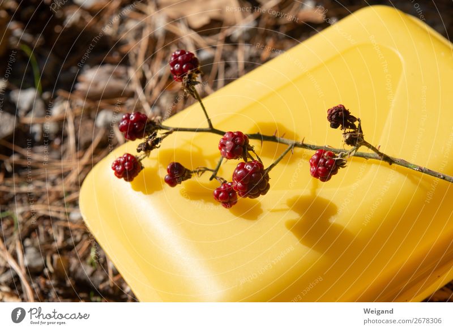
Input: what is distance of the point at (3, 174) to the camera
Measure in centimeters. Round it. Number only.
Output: 44
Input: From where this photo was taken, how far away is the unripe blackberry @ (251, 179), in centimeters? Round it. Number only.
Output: 29
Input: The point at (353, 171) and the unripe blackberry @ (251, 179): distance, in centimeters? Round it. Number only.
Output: 6
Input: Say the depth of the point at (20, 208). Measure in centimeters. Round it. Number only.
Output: 43
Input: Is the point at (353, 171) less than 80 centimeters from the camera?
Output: yep
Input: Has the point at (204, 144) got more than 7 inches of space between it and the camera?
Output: yep
